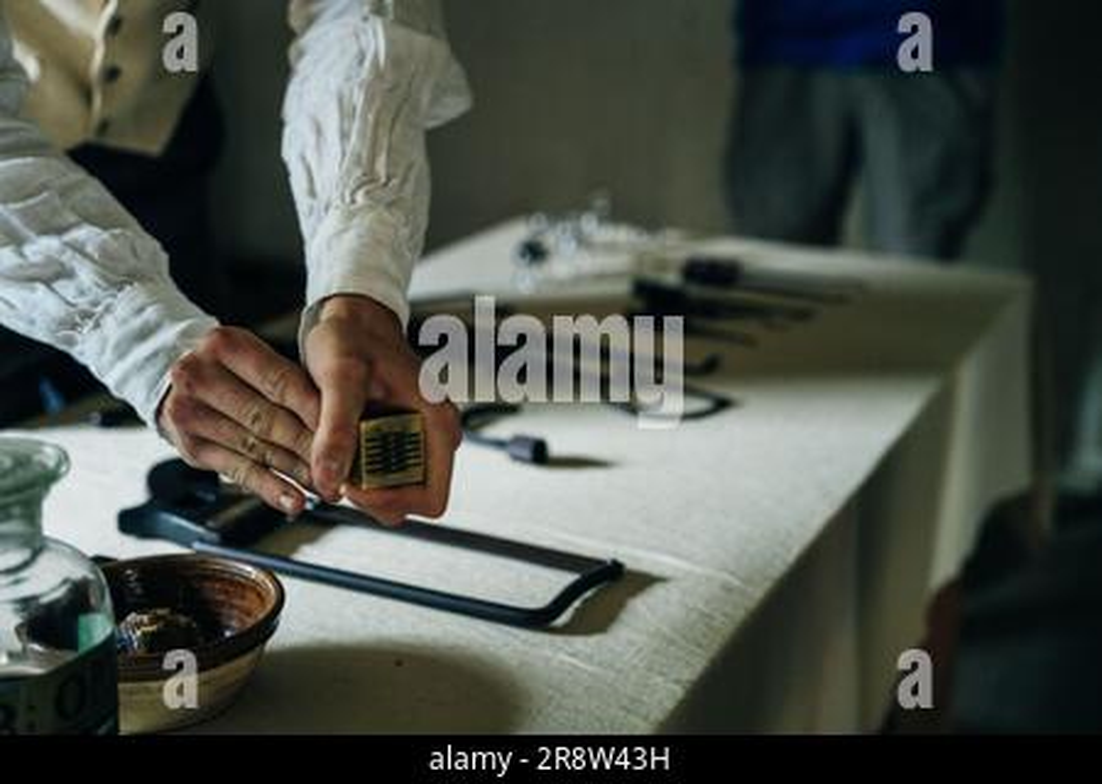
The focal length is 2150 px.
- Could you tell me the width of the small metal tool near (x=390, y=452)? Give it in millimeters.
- About 37 mm
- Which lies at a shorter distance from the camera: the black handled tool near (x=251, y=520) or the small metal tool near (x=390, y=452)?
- The small metal tool
